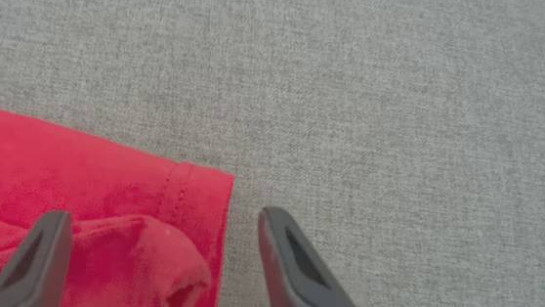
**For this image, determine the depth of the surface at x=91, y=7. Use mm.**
approx. 170 millimeters

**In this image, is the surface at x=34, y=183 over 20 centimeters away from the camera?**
no

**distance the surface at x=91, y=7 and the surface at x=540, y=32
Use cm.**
approx. 18.1 centimeters

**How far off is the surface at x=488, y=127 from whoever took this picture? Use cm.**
approx. 19.3 centimeters

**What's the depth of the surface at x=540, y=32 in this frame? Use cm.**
approx. 22.5 centimeters

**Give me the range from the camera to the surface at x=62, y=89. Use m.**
approx. 0.153 meters

